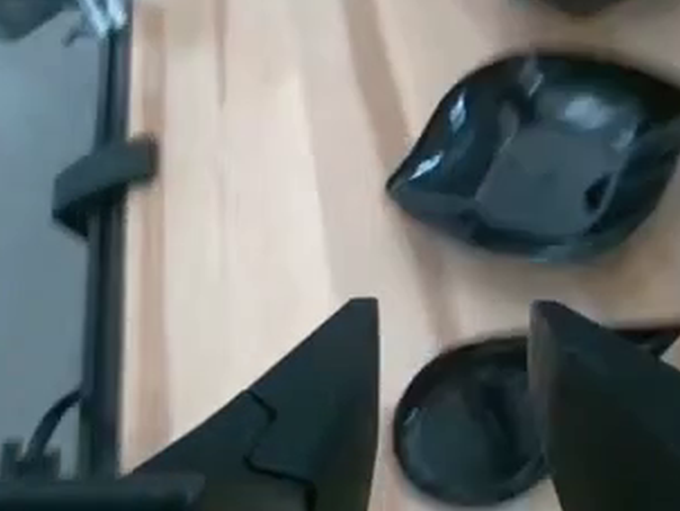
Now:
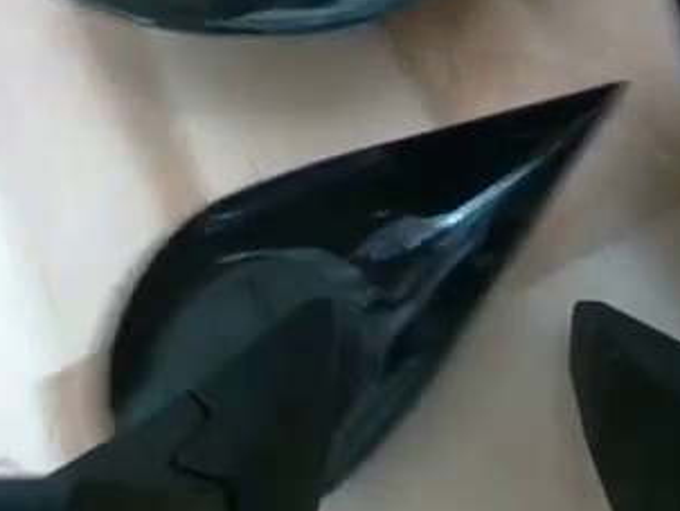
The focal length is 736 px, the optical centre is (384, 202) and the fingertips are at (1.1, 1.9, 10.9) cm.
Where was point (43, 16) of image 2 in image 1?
[381, 218]
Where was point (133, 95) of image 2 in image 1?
[426, 270]
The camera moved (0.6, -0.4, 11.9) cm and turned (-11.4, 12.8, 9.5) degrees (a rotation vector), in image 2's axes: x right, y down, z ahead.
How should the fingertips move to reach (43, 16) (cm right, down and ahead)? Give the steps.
Match in image 1: (381, 218)
Lens distortion: small
With the camera's turn undone = (381, 218) rotated by (11.4, -12.8, -9.5) degrees = (203, 83)
Shift in x = 203 - 43 = 160 px
Pixels from centre = 203 - 384 = -181 px
Depth = (focal length * move right - pixels from centre * move ahead) / shift = (736 * 0.6 - (-181) * 11.9) / 160 = (441.6 - (-2153.9)) / 160 = 2595.5 / 160 = 16.2 cm
Right of the camera = (x - centre x) * depth / focal length = (43 - 384) * 16.2 / 736 = -7.5 cm
Down from the camera = (y - centre y) * depth / focal length = (16 - 202) * 16.2 / 736 = -4.1 cm
Offset = (right, down, depth) - fingertips = (-7.5, -4.1, 16.2) - (1.1, 1.9, 10.9) = (-8.6, -6.0, 5.3) cm
Is that point where the fingertips would close? no
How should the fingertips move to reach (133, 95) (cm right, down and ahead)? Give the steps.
Match in image 1: (426, 270)
Lens distortion: small
With the camera's turn undone = (426, 270) rotated by (11.4, -12.8, -9.5) degrees = (259, 129)
Shift in x = 259 - 133 = 126 px
Pixels from centre = 259 - 384 = -125 px
Depth = (focal length * move right - pixels from centre * move ahead) / shift = (736 * 0.6 - (-125) * 11.9) / 126 = (441.6 - (-1487.5)) / 126 = 1929.1 / 126 = 15.3 cm
Right of the camera = (x - centre x) * depth / focal length = (133 - 384) * 15.3 / 736 = -5.2 cm
Down from the camera = (y - centre y) * depth / focal length = (95 - 202) * 15.3 / 736 = -2.2 cm
Offset = (right, down, depth) - fingertips = (-5.2, -2.2, 15.3) - (1.1, 1.9, 10.9) = (-6.3, -4.1, 4.4) cm
Is that point where the fingertips would close? no
